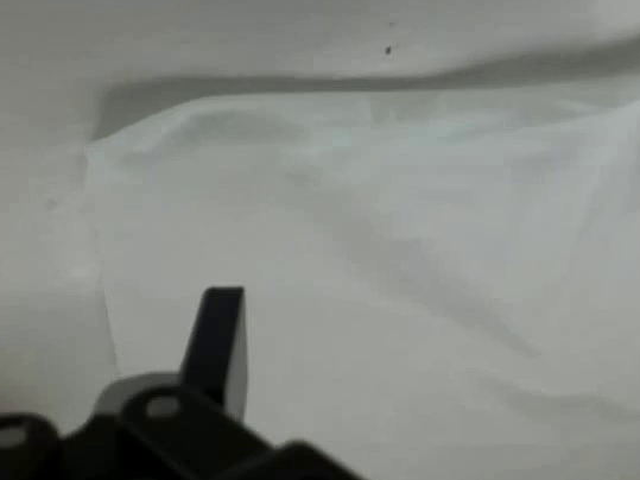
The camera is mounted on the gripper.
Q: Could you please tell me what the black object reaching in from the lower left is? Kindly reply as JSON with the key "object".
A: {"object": "robot gripper"}
Q: Distance of the white tissue at column 493, row 240 from the lens?
A: 0.230 m
Q: Determine whether the spot at pixel column 551, row 7 is located at a distance greater than 0.1 m from the camera.
A: Yes
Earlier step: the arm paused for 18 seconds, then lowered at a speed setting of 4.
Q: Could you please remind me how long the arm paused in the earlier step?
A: The arm paused for 18 seconds.
Q: Which one is less deep in the scene, the spot at pixel column 257, row 463 or the spot at pixel column 278, row 245?
A: The spot at pixel column 257, row 463
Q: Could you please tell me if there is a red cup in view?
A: No, there is no red cup in view.
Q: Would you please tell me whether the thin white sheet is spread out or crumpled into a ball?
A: The thin white sheet is spread out, with some gentle creases.
Q: Do you think the spot at pixel column 183, row 468 or the spot at pixel column 310, row 1 is closer to the camera?
A: The spot at pixel column 183, row 468
